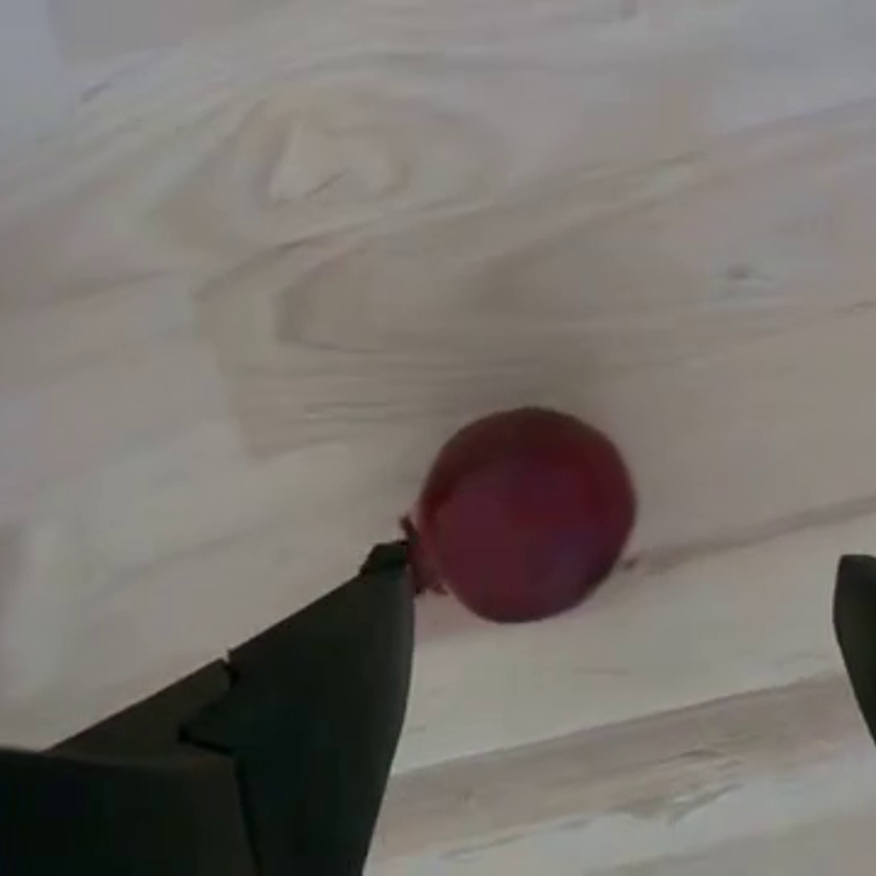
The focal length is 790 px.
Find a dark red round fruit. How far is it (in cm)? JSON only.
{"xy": [521, 509], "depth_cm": 15.4}
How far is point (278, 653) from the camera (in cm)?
7.6
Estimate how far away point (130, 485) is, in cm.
18.7
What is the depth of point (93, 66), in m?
0.163
